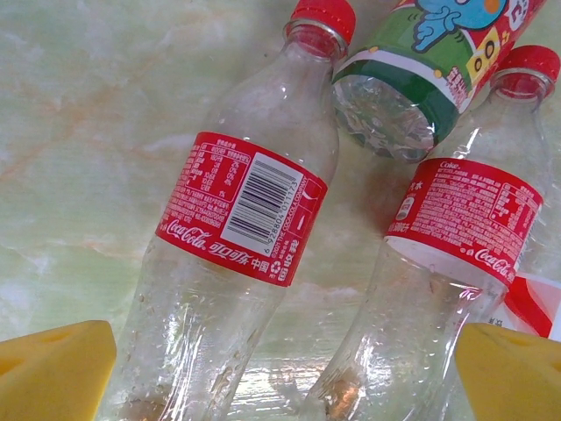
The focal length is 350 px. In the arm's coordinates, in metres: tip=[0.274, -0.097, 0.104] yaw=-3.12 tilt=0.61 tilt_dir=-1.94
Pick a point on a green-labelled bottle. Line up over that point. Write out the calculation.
Green-labelled bottle: at (394, 96)
Going straight down, the gripper lands at: (261, 293)
Gap right in the image: about 0.056 m
Gap up in the image: about 0.080 m
Image right, in the arm's axes = (cos(yaw), sin(yaw)) = (cos(-3.12), sin(-3.12)) = (-1.000, -0.022)
Image up, in the arm's axes = (-sin(yaw), cos(yaw)) = (0.022, -1.000)
Move = gap right * image right + gap up * image up = 0.056 * (-1.000, -0.022) + 0.080 * (0.022, -1.000) = (-0.054, -0.081) m
Goal = tip + move = (0.274, -0.097) + (-0.054, -0.081) = (0.220, -0.178) m
Distance to move = sqrt((-0.054)^2 + (-0.081)^2) = 0.097 m
Lined up before moving (within 0.02 m)? 0.097 >= 0.02, so no
